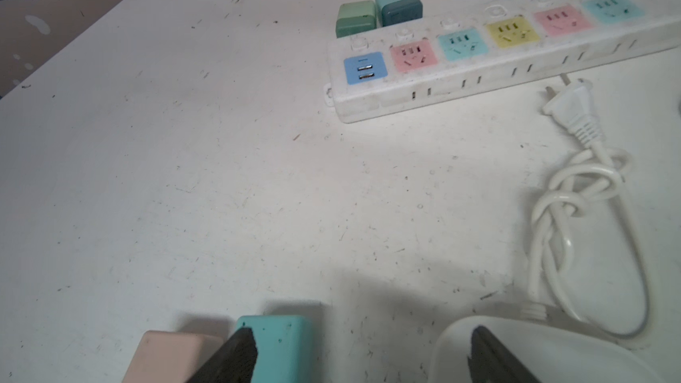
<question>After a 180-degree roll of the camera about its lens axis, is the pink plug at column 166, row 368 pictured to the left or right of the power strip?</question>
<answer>right</answer>
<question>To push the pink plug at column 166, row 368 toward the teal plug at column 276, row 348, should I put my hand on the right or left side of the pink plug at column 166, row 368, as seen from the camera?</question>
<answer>left</answer>
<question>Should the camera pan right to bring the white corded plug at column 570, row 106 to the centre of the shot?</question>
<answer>yes</answer>
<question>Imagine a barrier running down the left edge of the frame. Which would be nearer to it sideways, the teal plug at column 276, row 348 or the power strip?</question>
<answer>the teal plug</answer>
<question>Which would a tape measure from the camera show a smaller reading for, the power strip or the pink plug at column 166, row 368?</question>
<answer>the pink plug</answer>
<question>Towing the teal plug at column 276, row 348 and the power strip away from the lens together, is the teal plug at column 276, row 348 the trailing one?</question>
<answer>yes</answer>
